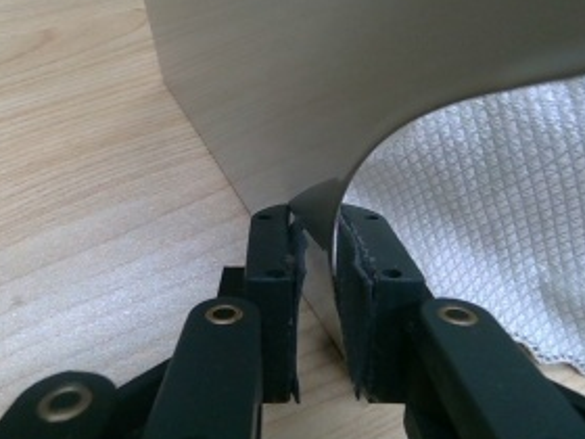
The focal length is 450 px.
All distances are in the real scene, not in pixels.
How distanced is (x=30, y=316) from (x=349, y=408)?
0.09 metres

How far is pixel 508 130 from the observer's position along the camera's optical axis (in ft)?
0.55

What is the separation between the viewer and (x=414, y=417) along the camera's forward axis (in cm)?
7.3

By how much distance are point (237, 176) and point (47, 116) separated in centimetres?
7.9

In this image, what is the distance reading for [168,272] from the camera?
0.447ft

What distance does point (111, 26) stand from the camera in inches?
7.32

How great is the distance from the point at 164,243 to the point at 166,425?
3.75 inches

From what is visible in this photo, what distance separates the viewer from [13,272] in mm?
132

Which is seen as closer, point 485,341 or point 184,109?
point 485,341

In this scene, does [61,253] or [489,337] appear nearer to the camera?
[489,337]

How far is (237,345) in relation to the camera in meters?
0.06

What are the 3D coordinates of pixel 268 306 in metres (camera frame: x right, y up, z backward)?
(-0.004, -0.015, -0.077)

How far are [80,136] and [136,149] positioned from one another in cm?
2.2

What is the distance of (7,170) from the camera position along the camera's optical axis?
0.15 metres

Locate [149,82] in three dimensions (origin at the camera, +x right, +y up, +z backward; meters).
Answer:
(-0.056, 0.053, -0.173)

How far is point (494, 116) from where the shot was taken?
167mm

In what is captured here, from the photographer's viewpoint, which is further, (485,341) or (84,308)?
(84,308)
